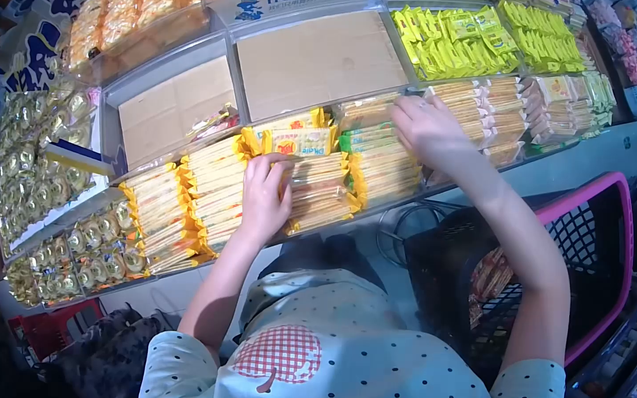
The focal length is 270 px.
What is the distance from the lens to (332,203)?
0.49m

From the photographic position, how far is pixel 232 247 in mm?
369

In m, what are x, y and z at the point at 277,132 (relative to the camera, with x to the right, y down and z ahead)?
(-0.066, -0.105, 0.421)

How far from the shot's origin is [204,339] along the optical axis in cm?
33.1

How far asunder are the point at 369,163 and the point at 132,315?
1.74 m

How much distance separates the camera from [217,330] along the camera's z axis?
347 mm

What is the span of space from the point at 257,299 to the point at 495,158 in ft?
1.91

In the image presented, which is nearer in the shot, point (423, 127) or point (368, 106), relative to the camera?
point (423, 127)

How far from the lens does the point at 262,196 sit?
356mm

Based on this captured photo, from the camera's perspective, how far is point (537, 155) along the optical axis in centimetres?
51.6

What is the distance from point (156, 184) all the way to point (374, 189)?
1.355 feet

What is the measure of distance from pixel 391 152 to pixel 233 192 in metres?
0.30

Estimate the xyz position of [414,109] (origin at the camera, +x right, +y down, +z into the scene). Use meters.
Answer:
(0.115, -0.111, 0.308)

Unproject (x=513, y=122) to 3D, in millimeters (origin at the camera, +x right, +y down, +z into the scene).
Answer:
(426, -175, 475)

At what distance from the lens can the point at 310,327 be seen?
23.2 cm

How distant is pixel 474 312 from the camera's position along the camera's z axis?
58.2 cm

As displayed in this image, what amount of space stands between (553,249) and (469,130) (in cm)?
30.1

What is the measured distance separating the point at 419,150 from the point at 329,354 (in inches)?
9.56

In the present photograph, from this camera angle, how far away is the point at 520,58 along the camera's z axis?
43.7 cm
